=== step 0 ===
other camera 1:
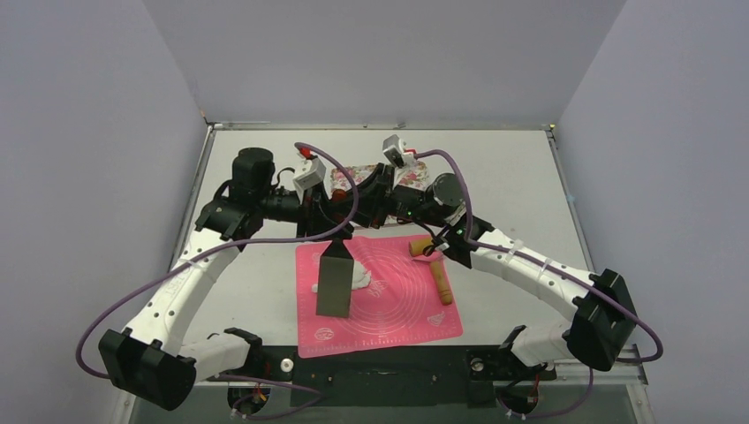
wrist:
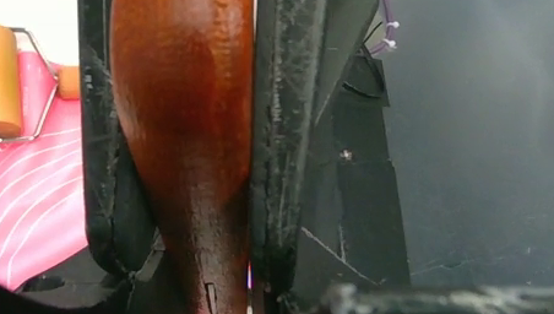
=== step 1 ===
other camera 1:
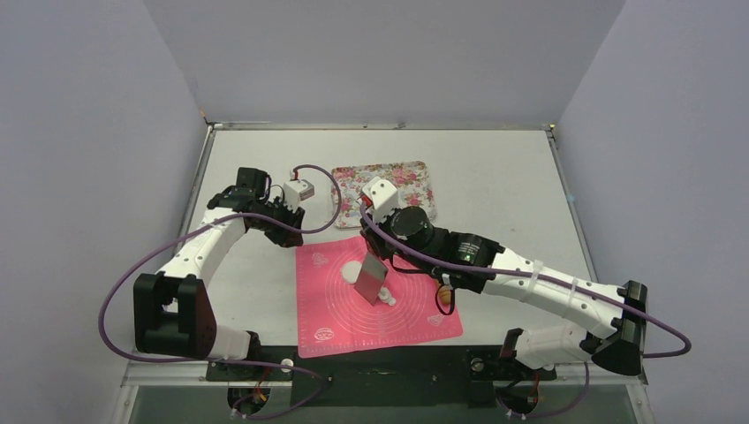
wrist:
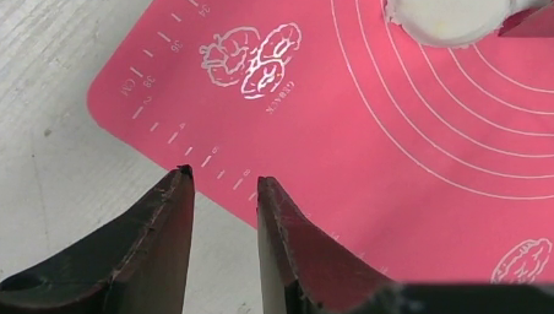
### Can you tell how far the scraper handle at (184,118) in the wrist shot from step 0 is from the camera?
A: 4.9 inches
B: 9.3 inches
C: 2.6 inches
C

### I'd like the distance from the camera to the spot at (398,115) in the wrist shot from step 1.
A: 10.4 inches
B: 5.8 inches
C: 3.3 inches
A

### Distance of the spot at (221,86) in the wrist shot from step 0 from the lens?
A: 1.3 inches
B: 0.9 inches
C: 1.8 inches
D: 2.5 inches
D

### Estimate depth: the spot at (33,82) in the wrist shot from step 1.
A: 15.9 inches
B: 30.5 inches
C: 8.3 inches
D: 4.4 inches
C

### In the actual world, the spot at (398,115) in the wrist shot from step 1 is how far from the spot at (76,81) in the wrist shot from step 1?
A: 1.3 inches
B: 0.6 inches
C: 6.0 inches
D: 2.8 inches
C

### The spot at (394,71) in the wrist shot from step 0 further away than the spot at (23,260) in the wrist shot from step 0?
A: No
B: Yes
B

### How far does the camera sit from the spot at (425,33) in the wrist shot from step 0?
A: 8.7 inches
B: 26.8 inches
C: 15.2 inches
B

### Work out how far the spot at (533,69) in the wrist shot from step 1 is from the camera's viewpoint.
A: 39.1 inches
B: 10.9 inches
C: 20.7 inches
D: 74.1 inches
B

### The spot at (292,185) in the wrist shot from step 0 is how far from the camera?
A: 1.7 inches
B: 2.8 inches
B

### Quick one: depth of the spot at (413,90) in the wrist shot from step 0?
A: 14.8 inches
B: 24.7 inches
B

